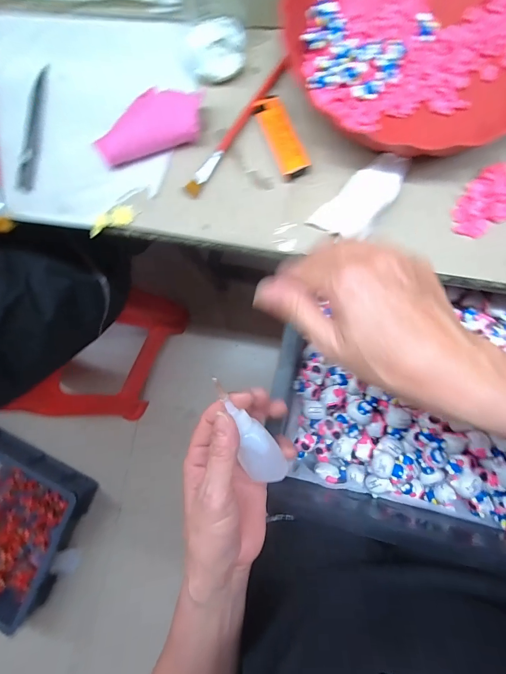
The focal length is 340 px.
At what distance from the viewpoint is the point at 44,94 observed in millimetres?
364

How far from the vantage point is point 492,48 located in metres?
0.30

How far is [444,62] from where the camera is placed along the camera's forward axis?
300 millimetres

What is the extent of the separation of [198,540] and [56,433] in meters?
0.98

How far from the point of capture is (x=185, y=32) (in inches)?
13.26

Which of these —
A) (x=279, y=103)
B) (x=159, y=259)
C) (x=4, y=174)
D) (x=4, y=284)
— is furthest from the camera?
(x=159, y=259)

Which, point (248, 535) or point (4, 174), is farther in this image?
point (4, 174)

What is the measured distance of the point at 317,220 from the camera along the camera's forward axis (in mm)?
311

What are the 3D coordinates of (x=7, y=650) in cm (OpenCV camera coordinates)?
(-107.3, 136.8, 149.2)

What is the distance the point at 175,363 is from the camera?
1091mm

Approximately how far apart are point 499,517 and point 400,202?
339mm

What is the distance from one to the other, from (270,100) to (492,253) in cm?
24.1

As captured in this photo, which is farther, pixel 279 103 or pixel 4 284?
pixel 4 284

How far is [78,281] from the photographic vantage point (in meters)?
0.53

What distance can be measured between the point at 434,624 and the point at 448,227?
29.9cm

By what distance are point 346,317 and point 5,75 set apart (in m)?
0.46

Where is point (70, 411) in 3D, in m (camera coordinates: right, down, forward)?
(-0.497, 0.204, 0.929)

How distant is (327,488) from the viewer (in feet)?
1.19

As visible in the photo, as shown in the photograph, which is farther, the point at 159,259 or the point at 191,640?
the point at 159,259

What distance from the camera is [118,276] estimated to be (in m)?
0.59

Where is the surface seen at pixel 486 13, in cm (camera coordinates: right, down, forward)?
(20.9, -28.9, 30.6)

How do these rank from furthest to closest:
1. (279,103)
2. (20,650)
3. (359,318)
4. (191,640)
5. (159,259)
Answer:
(20,650) → (159,259) → (279,103) → (191,640) → (359,318)
